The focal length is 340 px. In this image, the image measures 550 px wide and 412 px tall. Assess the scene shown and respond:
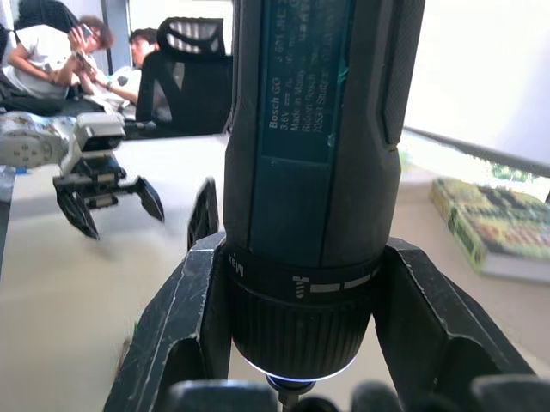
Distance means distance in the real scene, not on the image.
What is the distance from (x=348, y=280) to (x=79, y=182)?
0.383 metres

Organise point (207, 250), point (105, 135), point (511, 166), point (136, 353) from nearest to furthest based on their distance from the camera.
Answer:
point (136, 353), point (207, 250), point (105, 135), point (511, 166)

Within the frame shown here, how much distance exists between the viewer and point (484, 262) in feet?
1.280

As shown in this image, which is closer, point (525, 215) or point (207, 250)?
point (207, 250)

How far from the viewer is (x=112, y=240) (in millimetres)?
386

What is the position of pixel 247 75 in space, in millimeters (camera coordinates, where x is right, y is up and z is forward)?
(-5, 24, 61)

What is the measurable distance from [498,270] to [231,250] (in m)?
0.420

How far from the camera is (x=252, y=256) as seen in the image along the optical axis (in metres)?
0.071

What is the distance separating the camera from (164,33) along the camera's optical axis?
52.62 inches

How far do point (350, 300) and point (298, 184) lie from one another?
2.9cm

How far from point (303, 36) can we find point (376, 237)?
0.041 metres

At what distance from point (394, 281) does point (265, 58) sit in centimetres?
5.3

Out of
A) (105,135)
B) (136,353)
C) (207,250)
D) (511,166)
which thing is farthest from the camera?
(511,166)

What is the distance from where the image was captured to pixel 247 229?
69 millimetres

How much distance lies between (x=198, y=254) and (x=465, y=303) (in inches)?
2.15

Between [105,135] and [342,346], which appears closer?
[342,346]

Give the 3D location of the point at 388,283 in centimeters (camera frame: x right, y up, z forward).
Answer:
(2.6, -1.8, 7.7)

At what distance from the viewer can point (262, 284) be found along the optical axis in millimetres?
71

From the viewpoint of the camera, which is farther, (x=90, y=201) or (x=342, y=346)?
(x=90, y=201)

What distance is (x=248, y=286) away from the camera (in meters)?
0.073

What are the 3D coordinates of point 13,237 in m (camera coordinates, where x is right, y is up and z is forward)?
(-0.292, -0.037, 0.373)

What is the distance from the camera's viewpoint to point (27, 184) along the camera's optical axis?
0.494 m

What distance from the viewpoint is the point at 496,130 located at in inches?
32.78
